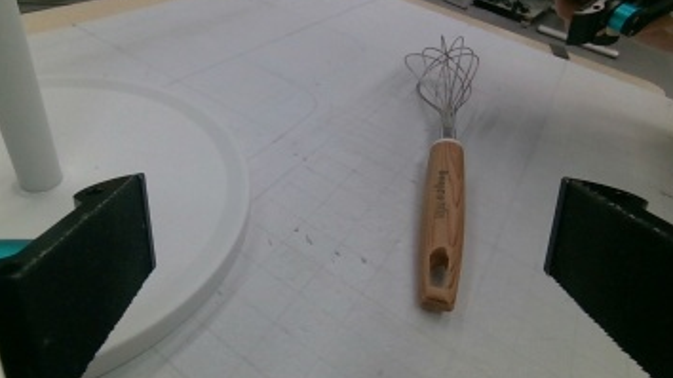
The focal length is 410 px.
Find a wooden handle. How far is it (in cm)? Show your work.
Location: (443, 198)
Endpoints: (423, 224), (463, 226)
Apparent span = sqrt((463 - 423)^2 + (226 - 224)^2) = 40 px
Physical span ≈ 2.1 cm
Distance from the camera = focal length * physical span / apparent span = 410 * 2.1 / 40 = 21.5 cm
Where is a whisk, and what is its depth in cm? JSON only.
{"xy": [449, 63], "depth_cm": 45.2}
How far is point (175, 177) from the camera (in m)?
0.226
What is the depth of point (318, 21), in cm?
48.6
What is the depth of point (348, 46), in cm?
44.3
